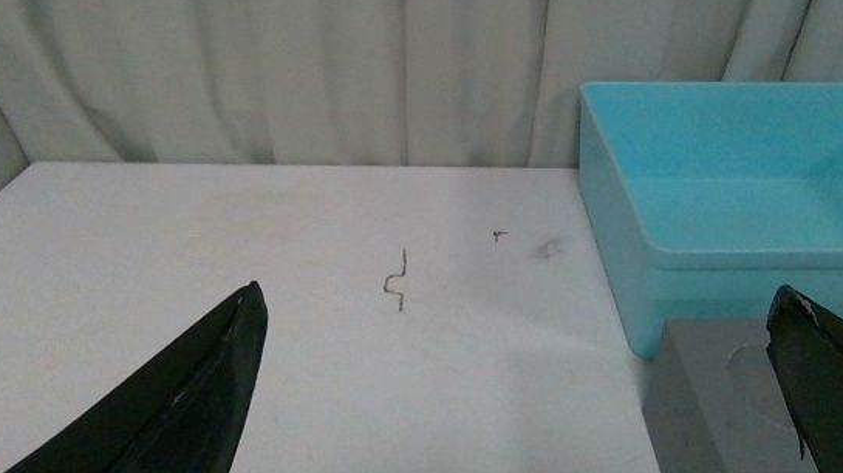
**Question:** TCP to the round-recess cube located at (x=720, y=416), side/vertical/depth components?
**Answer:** Right: 11.8 centimetres, down: 17.6 centimetres, forward: 11.0 centimetres.

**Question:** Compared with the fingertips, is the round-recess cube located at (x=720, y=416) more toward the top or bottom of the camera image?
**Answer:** Bottom.

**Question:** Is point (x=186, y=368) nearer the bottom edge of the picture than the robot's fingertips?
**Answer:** Yes.

